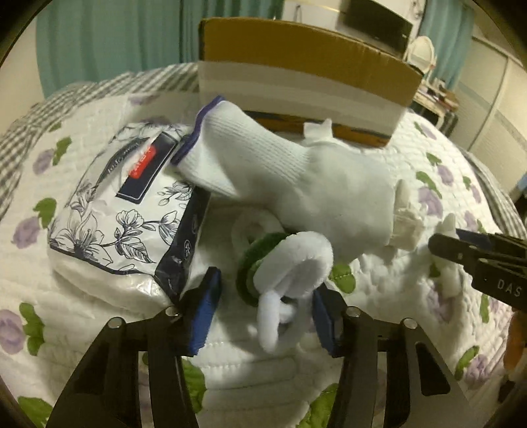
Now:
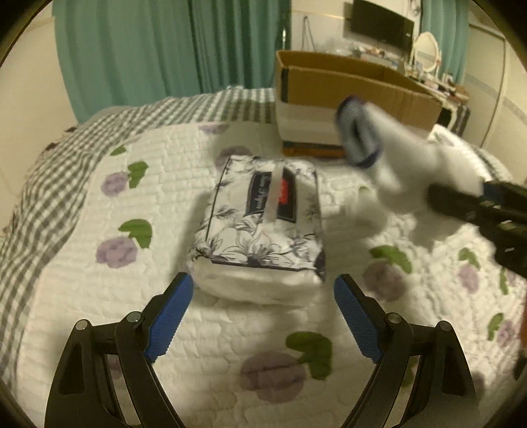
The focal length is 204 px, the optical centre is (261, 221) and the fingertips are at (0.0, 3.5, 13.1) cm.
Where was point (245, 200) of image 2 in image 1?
[101, 172]
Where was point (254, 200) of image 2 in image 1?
[107, 171]
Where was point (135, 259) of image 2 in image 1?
[36, 240]
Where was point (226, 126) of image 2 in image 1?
[155, 97]
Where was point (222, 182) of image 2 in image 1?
[100, 152]
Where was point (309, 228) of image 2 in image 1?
[157, 213]
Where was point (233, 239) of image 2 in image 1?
[66, 220]
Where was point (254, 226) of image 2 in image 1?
[85, 204]
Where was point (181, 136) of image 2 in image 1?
[109, 108]
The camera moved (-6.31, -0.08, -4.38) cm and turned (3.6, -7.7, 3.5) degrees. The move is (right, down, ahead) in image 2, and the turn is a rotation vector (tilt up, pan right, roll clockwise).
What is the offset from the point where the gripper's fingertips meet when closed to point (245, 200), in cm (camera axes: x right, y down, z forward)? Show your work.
In image 1: (101, 172)
Lens distortion: too large to triangulate
Depth by eye ≈ 13.9 cm
Right of the camera = (x − centre x) × depth ÷ focal length = (245 − 261) × 13.9 ÷ 204 = -1.1 cm
Down from the camera = (y − centre y) × depth ÷ focal length = (200 − 221) × 13.9 ÷ 204 = -1.4 cm
Offset = (right, down, depth) − fingertips = (-1.1, -1.4, 13.9) − (0.0, 3.5, 13.1) = (-1.1, -4.9, 0.8) cm
If I closed now, would that point be between the fingertips? no
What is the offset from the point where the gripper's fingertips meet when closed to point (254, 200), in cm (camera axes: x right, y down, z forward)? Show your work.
In image 1: (107, 171)
Lens distortion: too large to triangulate
Depth by eye ≈ 13.8 cm
Right of the camera = (x − centre x) × depth ÷ focal length = (254 − 261) × 13.8 ÷ 204 = -0.5 cm
Down from the camera = (y − centre y) × depth ÷ focal length = (200 − 221) × 13.8 ÷ 204 = -1.4 cm
Offset = (right, down, depth) − fingertips = (-0.5, -1.4, 13.8) − (0.0, 3.5, 13.1) = (-0.5, -4.9, 0.7) cm
If I closed now, would that point be between the fingertips? no
